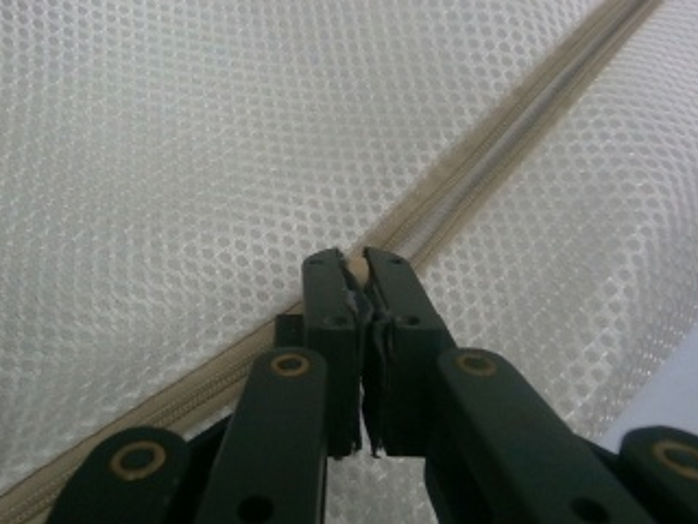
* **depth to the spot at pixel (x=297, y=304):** 10 cm.
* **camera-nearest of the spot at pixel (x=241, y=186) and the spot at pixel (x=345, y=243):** The spot at pixel (x=345, y=243).
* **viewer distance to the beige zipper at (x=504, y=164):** 14 cm.
